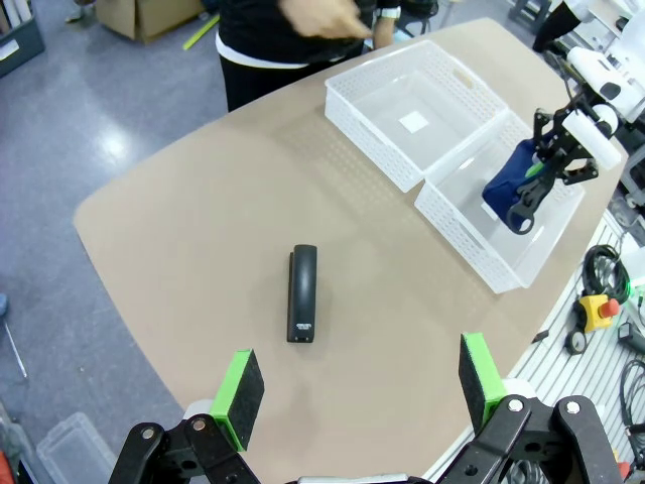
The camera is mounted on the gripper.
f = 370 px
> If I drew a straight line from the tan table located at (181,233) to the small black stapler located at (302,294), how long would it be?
19.3 centimeters
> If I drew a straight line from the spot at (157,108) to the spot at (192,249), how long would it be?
154.1 centimeters
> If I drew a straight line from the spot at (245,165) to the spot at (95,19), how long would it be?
256.7 centimeters
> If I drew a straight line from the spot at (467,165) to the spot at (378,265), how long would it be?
26.9 centimeters
